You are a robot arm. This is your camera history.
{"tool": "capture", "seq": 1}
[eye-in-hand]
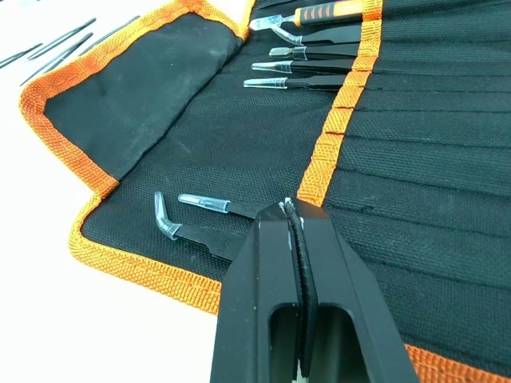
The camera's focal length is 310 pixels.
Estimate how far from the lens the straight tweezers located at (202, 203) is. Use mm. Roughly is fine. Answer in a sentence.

From the viewpoint of this photo, the straight tweezers located at (202, 203) are 121 mm away.

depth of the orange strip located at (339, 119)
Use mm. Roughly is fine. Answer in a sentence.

The depth of the orange strip located at (339, 119) is 132 mm.

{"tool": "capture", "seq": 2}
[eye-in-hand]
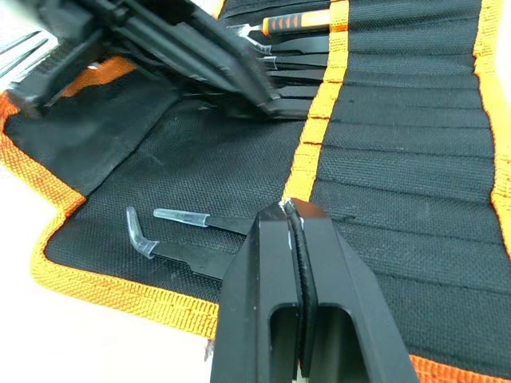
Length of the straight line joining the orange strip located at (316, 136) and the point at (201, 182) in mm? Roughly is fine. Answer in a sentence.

The 3D distance between the orange strip located at (316, 136) and the point at (201, 182) comes to 53 mm.

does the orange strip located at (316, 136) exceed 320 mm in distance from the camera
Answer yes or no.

no

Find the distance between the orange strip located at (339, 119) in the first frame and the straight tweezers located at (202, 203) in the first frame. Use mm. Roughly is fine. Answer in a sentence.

A string stretched from the orange strip located at (339, 119) in the first frame to the straight tweezers located at (202, 203) in the first frame would measure 66 mm.

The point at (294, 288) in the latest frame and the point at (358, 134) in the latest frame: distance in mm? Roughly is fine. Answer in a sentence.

The point at (294, 288) in the latest frame and the point at (358, 134) in the latest frame sit about 92 mm from each other.

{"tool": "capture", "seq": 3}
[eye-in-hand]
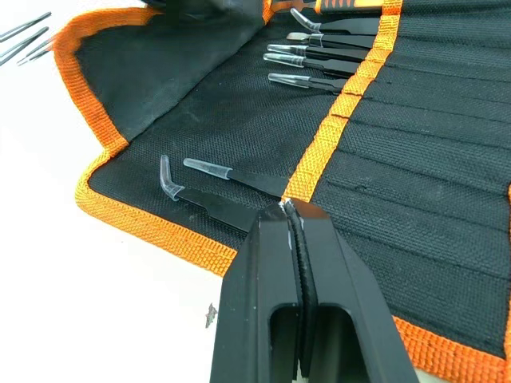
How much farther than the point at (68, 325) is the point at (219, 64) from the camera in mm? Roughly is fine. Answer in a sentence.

Subtracting the depth of the point at (68, 325) from that of the point at (219, 64) gives 87 mm.

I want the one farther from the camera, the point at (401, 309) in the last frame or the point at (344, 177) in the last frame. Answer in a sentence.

Between the point at (401, 309) in the last frame and the point at (344, 177) in the last frame, the one lying at greater depth is the point at (344, 177) in the last frame.

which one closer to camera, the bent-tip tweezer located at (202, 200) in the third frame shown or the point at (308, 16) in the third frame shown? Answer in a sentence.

Between the bent-tip tweezer located at (202, 200) in the third frame shown and the point at (308, 16) in the third frame shown, the one more in the foreground is the bent-tip tweezer located at (202, 200) in the third frame shown.

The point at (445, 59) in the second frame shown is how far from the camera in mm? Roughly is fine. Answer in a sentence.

The point at (445, 59) in the second frame shown sits 152 mm from the camera.

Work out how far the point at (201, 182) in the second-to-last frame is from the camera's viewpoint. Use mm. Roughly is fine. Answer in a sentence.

The camera is separated from the point at (201, 182) in the second-to-last frame by 133 mm.

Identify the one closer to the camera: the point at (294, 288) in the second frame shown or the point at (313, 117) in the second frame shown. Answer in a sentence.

Between the point at (294, 288) in the second frame shown and the point at (313, 117) in the second frame shown, the one closer to the camera is the point at (294, 288) in the second frame shown.

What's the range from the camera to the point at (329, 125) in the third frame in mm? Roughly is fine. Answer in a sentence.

Seen from the camera, the point at (329, 125) in the third frame lies at a depth of 133 mm.

